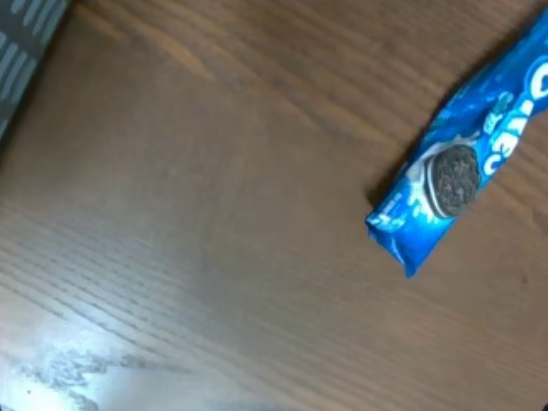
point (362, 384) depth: 38.2 centimetres
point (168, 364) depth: 36.4 centimetres
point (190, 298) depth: 36.4 centimetres
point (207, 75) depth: 36.1 centimetres
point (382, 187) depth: 37.9 centimetres
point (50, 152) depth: 34.9 centimetres
